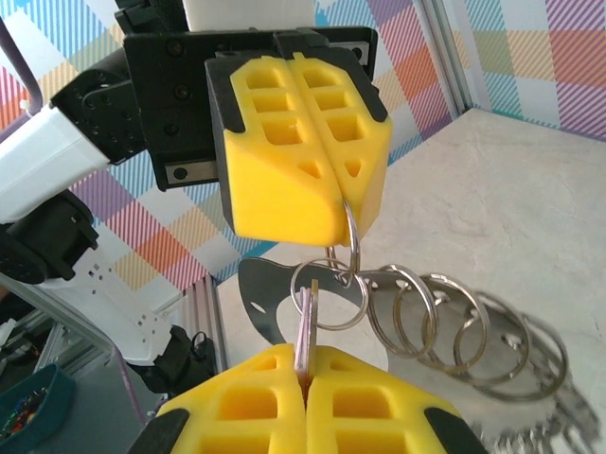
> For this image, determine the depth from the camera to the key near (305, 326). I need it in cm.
8.1 centimeters
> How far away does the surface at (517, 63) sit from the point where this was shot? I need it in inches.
26.2 inches
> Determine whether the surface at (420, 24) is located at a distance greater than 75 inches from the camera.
no
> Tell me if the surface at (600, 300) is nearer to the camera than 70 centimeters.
yes
